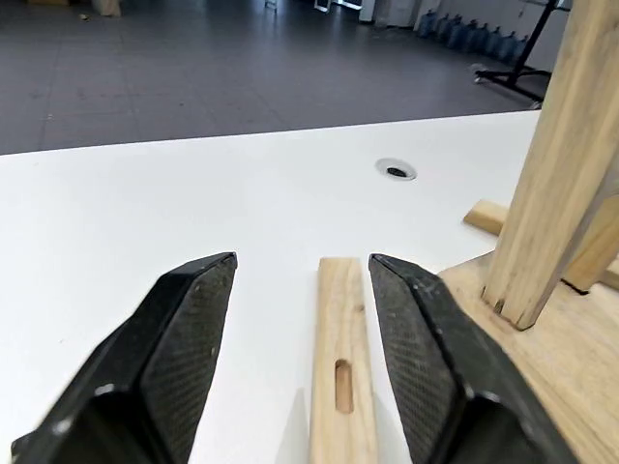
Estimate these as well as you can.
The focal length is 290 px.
camera depth of the spot at pixel (137, 231) (centimetres)	27.2
camera depth of the loose leg at (340, 386) (centimetres)	17.7
camera depth of the spot at pixel (539, 304) (centimetres)	20.7
camera depth of the spot at pixel (403, 423) (centimetres)	7.2
camera depth of the spot at pixel (165, 348) (centimetres)	5.7
camera depth of the spot at pixel (580, 376) (centimetres)	20.4
range to the spot at pixel (48, 280) (centimetres)	22.6
lens-to-spot at pixel (490, 327) distance (centimetres)	22.2
